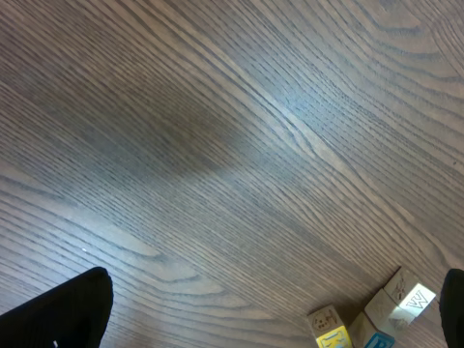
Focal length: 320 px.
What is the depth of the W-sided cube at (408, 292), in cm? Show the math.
Actual size: about 3.1 cm
Endpoints: (397, 304), (419, 281)
Size in pixels = sqrt((419 - 397)^2 + (304 - 281)^2) = 32 px
Depth = focal length * actual size / size in pixels = 320 * 3.1 / 32 = 31.0 cm
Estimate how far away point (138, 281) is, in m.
0.27
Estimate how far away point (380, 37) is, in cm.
25.3
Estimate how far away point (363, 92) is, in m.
0.26
